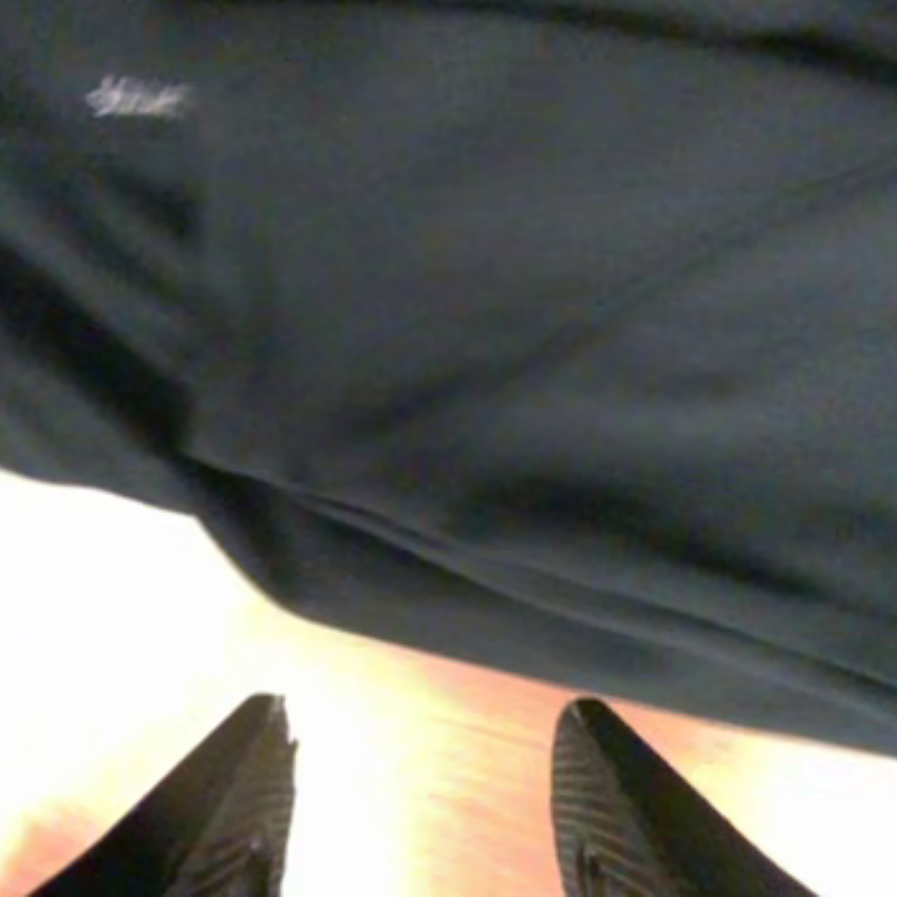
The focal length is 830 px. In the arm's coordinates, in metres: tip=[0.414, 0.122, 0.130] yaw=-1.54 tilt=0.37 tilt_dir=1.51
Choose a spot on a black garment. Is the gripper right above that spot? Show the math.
Black garment: pixel (645, 319)
Spot straight below the gripper: (620, 376)
Error right in the picture ≈ 0.004 m
Error up in the picture ≈ 0.016 m
Picture right, in the arm's axes = (cos(yaw), sin(yaw)) = (cos(-1.54), sin(-1.54)) = (0.031, -1.000)
Picture up, in the arm's axes = (-sin(yaw), cos(yaw)) = (1.000, 0.031)
Move = error right · picture right + error up · picture up = 0.004 · (0.031, -1.000) + 0.016 · (1.000, 0.031) = (0.016, -0.004) m
New position = tip + move = (0.414, 0.122) + (0.016, -0.004) = (0.430, 0.118) m
Distance to move = √(0.016² + (-0.004)²) = 0.016 m
Lined up (within 0.02 m)? 0.016 < 0.02, so yes
